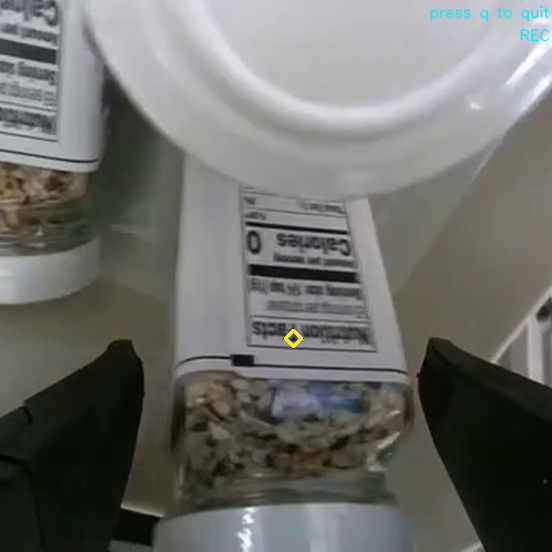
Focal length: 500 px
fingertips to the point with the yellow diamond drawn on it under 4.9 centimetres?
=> Yes.
